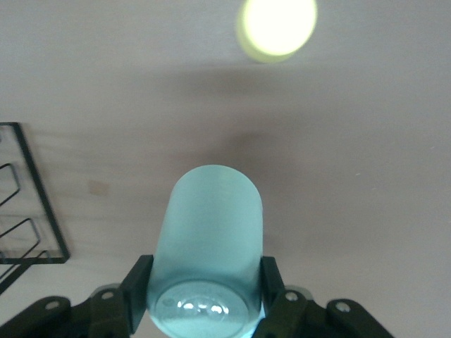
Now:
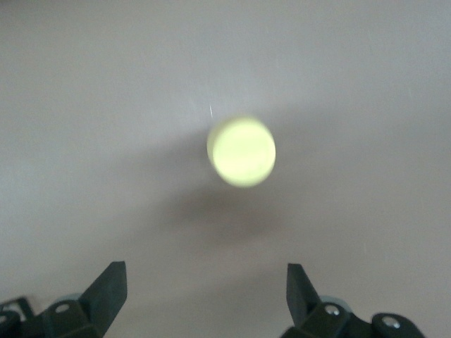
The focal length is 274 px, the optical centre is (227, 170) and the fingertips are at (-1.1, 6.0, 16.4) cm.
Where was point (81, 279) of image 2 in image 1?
[76, 122]
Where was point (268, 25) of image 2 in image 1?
out of view
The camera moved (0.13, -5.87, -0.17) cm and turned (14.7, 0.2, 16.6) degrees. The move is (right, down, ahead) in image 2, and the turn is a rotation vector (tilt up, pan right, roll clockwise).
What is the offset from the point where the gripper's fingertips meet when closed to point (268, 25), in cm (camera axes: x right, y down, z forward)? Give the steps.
In image 1: out of view, so can't triangulate
Estimated depth ~ 30.5 cm
Right of the camera ~ 4.6 cm
Down from the camera ~ -16.3 cm
From the fingertips = (right, down, depth) - fingertips = (4.6, -16.3, 30.5) - (-1.1, 6.0, 16.4) = (5.7, -22.3, 14.1) cm
Between the fingers? no
